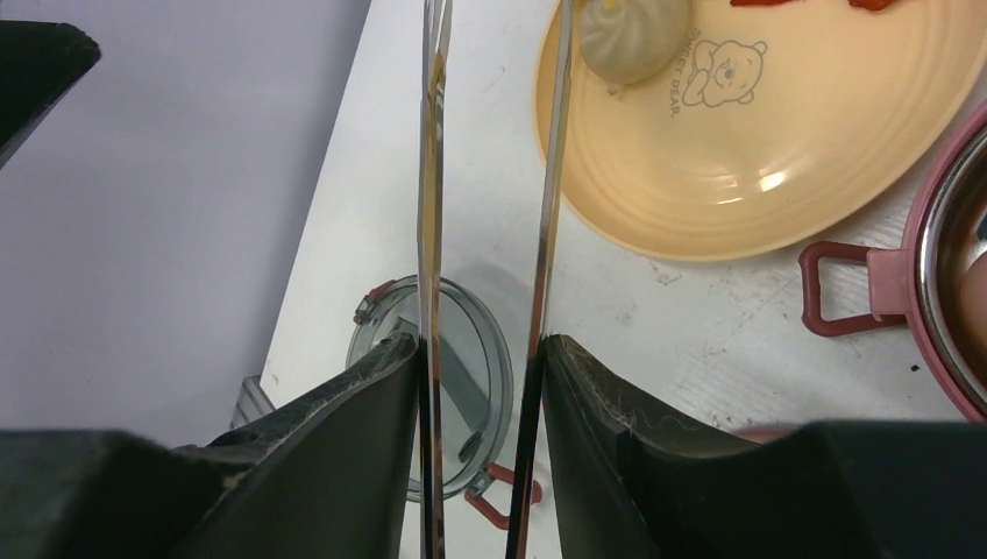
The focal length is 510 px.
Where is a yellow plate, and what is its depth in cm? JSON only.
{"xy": [745, 148], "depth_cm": 24.3}
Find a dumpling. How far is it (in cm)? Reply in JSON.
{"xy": [632, 29], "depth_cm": 25.0}
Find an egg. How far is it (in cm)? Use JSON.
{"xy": [974, 280], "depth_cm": 16.4}
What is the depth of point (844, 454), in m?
0.03
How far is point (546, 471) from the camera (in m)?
0.31
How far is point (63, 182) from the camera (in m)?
0.39
